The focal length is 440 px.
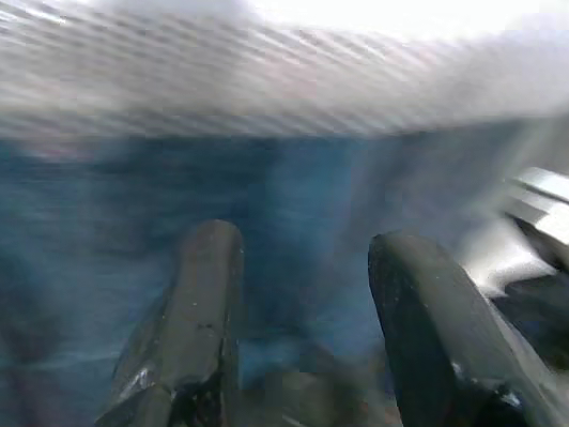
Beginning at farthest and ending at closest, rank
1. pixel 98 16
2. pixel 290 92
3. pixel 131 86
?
pixel 290 92
pixel 131 86
pixel 98 16

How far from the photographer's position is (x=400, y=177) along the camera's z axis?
329 mm

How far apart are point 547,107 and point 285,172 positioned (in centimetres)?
22.5

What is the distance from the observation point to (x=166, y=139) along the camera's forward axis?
0.208m

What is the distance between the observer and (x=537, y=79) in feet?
0.947

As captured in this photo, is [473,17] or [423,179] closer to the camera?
[473,17]

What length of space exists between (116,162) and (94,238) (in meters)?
0.063

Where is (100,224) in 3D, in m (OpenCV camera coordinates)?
(-0.105, 0.006, 0.245)

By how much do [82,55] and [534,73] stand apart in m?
0.265

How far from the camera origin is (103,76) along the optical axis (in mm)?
167

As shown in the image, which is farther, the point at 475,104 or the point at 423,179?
the point at 423,179

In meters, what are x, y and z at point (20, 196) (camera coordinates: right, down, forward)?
(-0.132, -0.009, 0.213)

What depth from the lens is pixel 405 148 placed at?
29.9 cm

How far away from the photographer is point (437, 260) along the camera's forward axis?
0.265 feet

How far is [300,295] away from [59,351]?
194mm

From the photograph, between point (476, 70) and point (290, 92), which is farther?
point (476, 70)

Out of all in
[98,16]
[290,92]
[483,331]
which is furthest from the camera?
[290,92]

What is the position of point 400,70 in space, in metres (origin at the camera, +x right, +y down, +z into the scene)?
(0.058, -0.072, 0.219)

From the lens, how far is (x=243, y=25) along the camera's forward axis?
164mm

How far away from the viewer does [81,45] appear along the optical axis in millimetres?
153

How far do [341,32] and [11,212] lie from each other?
0.186m

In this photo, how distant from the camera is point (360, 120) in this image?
249 mm
